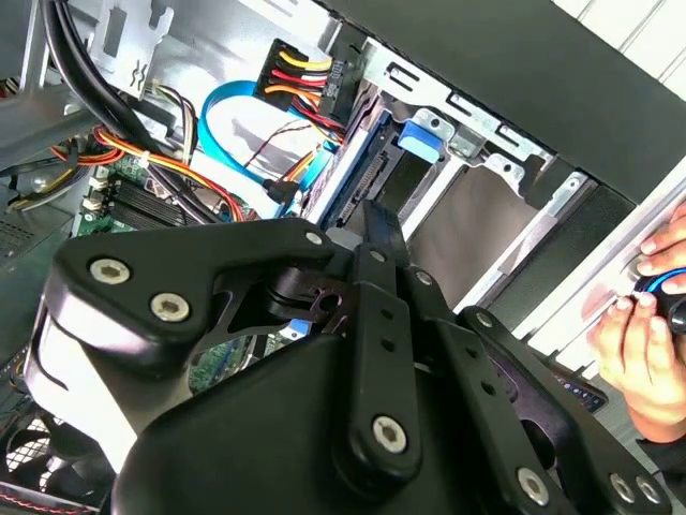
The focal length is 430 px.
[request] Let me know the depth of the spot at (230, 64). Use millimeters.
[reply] 299 mm.
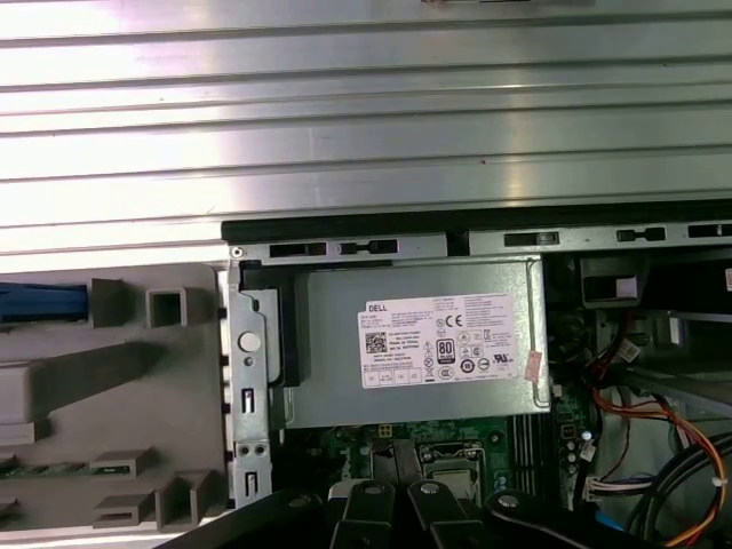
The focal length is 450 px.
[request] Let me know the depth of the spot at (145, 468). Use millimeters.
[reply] 357 mm.
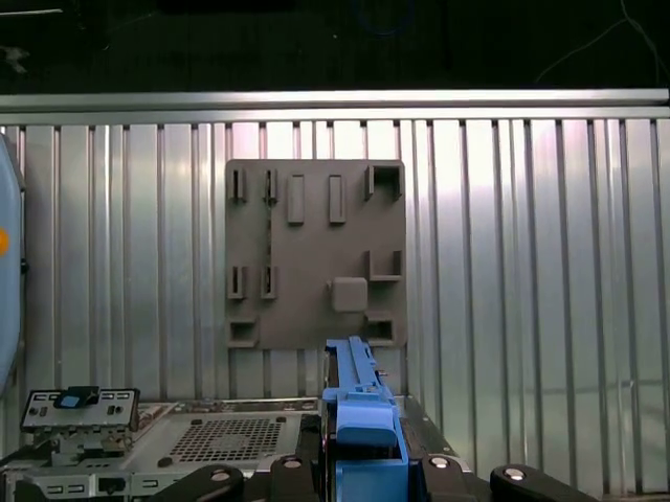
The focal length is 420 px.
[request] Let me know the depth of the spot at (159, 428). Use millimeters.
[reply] 384 mm.
